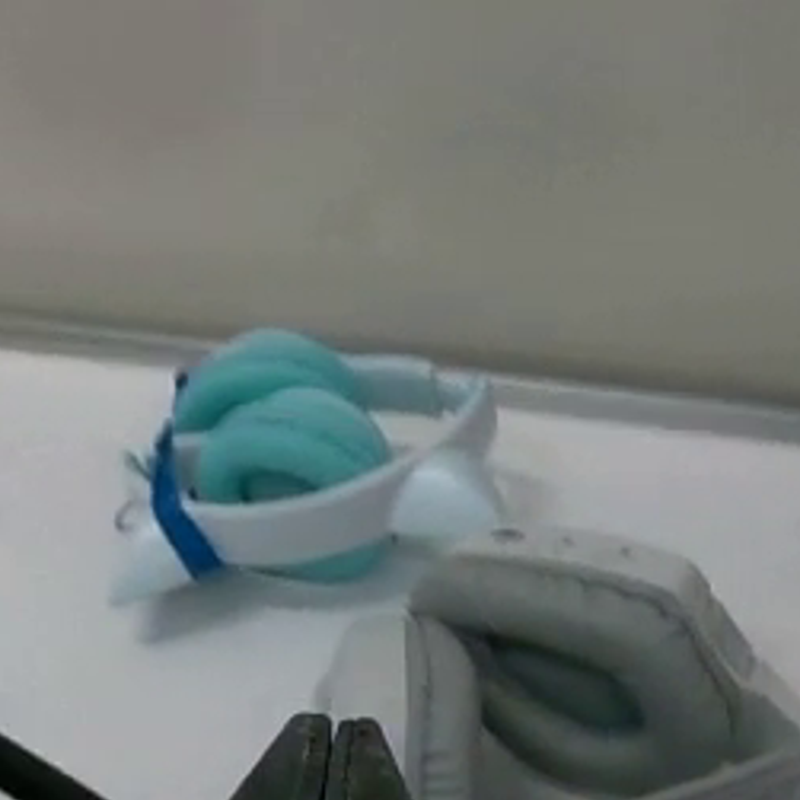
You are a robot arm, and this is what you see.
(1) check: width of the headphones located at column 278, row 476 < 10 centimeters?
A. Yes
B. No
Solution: B
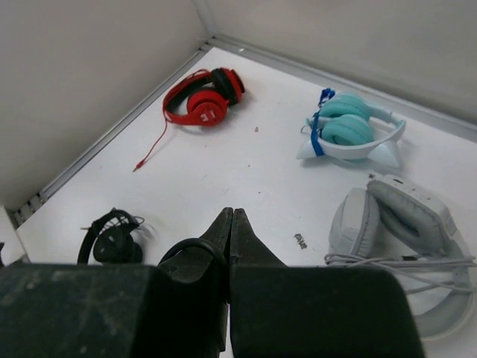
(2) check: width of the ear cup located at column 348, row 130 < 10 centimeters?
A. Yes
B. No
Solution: A
